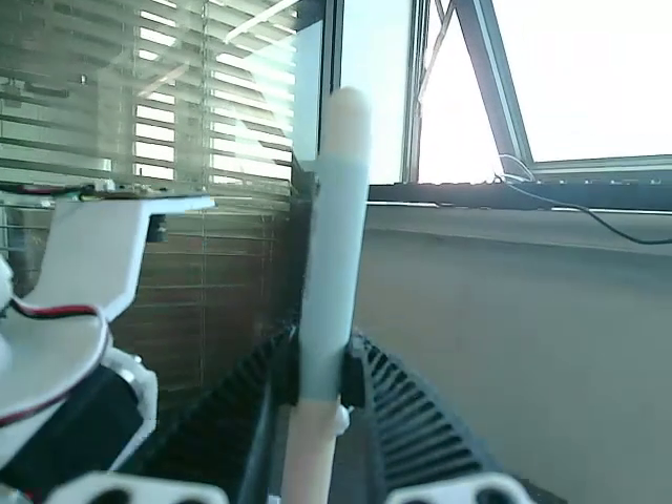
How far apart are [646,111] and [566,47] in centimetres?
15.9

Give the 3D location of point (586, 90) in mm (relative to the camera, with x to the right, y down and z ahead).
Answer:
(380, -260, 763)

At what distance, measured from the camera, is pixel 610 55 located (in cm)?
71.5

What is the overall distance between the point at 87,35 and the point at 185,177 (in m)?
0.196

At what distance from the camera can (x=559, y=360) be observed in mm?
451

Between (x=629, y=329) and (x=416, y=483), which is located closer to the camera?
(x=416, y=483)

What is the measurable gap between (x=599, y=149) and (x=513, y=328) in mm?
464

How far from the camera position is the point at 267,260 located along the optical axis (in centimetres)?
69.5

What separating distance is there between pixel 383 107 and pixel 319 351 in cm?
69.1

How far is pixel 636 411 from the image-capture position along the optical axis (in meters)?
0.399

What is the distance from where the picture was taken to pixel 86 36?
561 mm

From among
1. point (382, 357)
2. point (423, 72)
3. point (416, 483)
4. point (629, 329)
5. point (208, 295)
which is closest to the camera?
point (416, 483)

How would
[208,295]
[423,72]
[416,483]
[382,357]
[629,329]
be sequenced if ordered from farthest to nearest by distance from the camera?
[423,72] > [208,295] > [629,329] > [382,357] > [416,483]

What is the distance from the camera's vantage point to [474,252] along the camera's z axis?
20.53 inches

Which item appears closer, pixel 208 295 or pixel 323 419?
pixel 323 419

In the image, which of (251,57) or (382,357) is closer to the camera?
(382,357)

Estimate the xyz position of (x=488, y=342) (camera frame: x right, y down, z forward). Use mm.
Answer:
(150, 97, 511)

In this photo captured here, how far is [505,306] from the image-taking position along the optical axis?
494 millimetres

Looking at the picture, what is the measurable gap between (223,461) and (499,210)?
1.388 ft

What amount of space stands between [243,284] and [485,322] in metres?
0.343

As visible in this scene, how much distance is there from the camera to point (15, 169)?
1.746ft

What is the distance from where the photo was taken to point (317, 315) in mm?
118

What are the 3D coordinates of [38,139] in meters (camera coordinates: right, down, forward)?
(-0.355, -0.130, 0.542)
